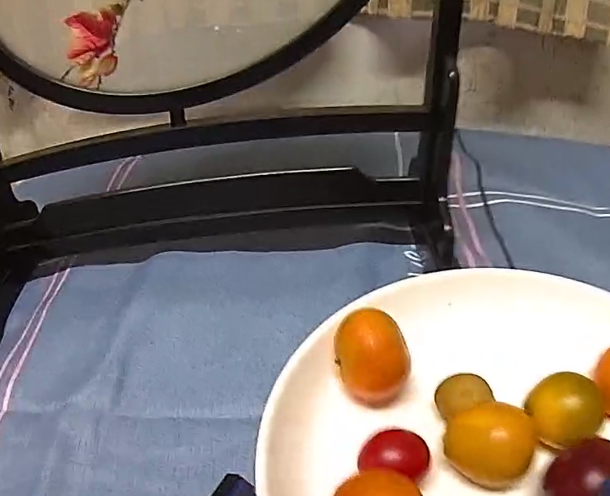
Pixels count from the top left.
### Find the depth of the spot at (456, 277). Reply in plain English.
The depth is 28.2 cm.

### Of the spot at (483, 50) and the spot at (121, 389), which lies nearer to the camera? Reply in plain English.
Looks like the spot at (121, 389).

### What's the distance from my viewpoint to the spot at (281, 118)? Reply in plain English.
It's 31.8 cm away.

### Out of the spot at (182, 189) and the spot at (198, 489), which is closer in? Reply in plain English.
The spot at (198, 489) is closer to the camera.

